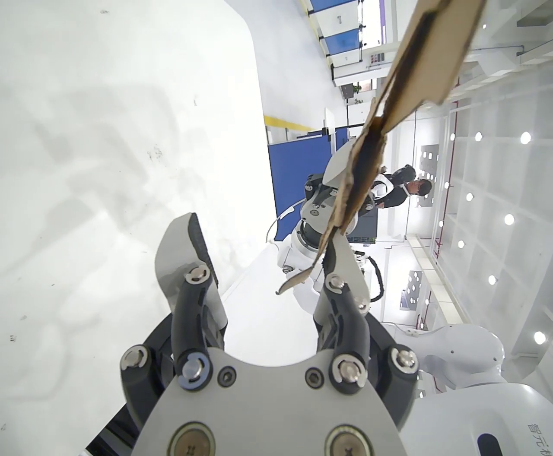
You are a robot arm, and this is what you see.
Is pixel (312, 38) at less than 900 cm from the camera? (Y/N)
Y
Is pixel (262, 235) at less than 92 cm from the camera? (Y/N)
Y
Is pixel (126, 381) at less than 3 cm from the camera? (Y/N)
N
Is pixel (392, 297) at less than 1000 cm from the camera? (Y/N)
Y
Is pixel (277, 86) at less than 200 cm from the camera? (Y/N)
N
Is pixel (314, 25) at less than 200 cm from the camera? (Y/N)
N
